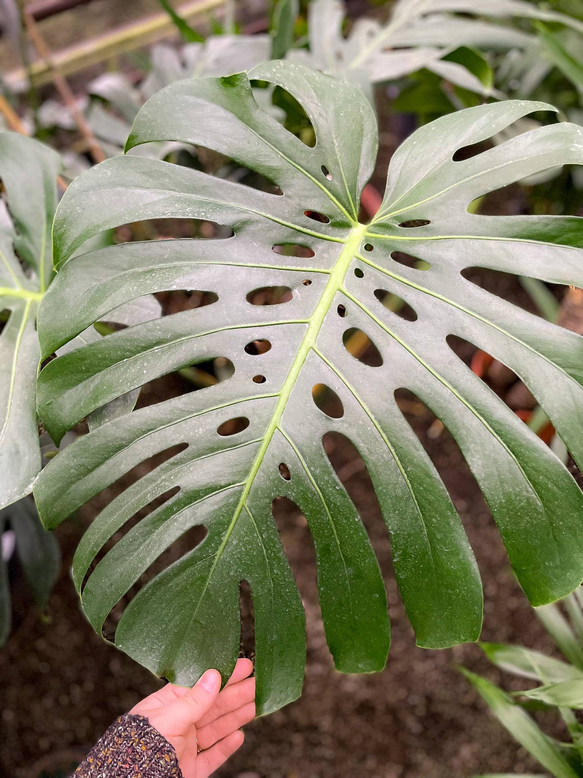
Estimate the real-world distance between the bamboo stake located at column 64, row 90 and the leaf fenestration hole located at column 246, row 621. about 976 millimetres
What is the true length of the leaf fenestration hole located at column 246, row 621, not its size in pixels? about 93 millimetres
How wide is the leaf fenestration hole located at column 246, row 621, for grasping purposes? about 16 millimetres
